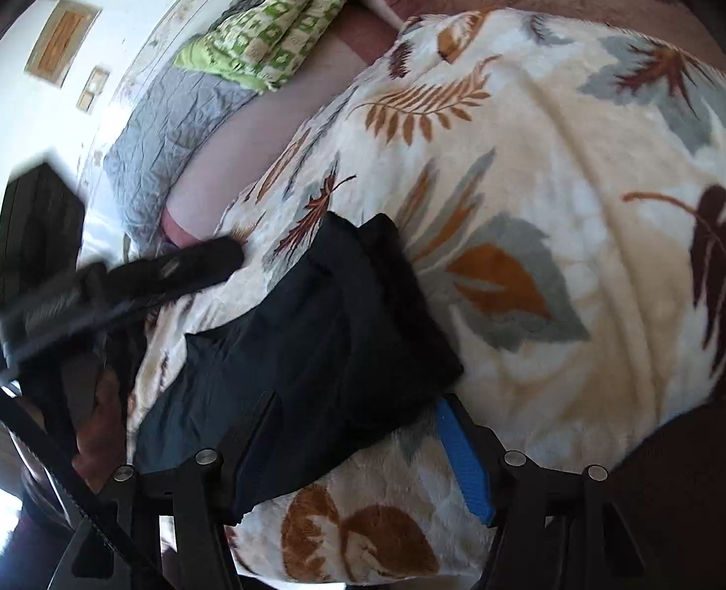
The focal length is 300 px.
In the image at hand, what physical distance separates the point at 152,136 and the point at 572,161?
0.842 metres

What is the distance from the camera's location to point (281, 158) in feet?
1.754

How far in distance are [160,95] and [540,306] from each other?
0.927 meters

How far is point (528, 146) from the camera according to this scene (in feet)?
0.441

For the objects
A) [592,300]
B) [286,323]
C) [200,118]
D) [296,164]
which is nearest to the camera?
[592,300]

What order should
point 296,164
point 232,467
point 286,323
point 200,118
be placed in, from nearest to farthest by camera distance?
point 232,467 → point 286,323 → point 296,164 → point 200,118

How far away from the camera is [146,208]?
2.172 ft

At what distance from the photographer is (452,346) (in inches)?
4.96

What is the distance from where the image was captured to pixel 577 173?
10.7 centimetres

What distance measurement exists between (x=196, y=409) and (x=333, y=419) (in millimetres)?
214

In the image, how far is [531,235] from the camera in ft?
0.382

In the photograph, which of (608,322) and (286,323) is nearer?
(608,322)

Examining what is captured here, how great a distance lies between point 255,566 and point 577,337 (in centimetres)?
25.4

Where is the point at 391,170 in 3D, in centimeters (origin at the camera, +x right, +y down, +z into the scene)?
(2.2, -9.3, 21.3)

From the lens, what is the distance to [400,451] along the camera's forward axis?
0.123 metres

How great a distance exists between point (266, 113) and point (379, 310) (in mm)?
630

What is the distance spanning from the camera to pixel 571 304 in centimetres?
9.7

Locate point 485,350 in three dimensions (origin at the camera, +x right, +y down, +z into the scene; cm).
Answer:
(5.0, 2.2, 11.5)

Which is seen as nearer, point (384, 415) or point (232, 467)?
point (232, 467)

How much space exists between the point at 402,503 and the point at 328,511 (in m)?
0.048

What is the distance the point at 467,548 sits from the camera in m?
0.083

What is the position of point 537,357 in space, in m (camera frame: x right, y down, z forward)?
(0.066, 0.022, 0.100)

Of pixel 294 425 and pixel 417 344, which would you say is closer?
pixel 417 344
